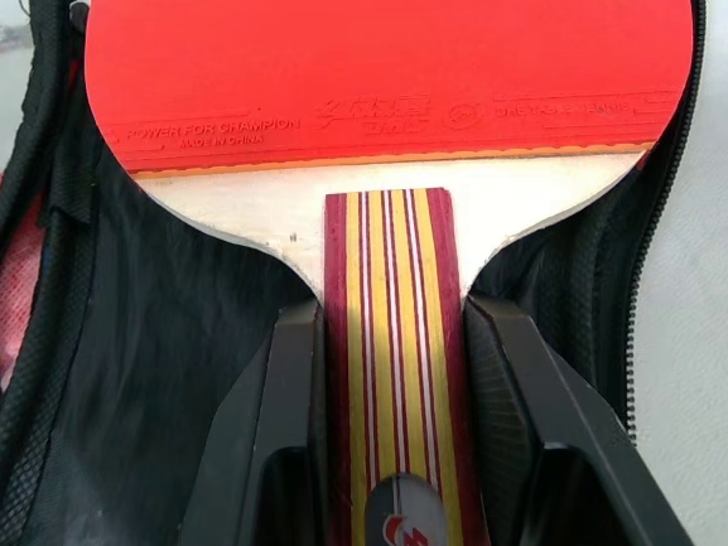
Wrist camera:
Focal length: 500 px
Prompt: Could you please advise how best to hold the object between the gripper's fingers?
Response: Gently but firmly, by its handle.

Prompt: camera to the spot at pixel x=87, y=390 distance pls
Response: 11.8 cm.

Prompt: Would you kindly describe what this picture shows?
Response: A gripper's dark fingers are on either side of the striped handle of a red table tennis paddle, which is over an open black zippered case on a pale surface.

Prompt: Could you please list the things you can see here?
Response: I can see a red table tennis paddle with a striped handle, an open black zippered case, a pale surface and two dark gripper fingers.

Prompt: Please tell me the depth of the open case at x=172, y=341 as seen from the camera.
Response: 12.0 cm.

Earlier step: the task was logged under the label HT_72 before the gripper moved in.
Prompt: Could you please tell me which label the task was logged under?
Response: The task was logged under the label HT_72.

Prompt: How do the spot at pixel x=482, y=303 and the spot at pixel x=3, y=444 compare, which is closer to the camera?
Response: The spot at pixel x=482, y=303.

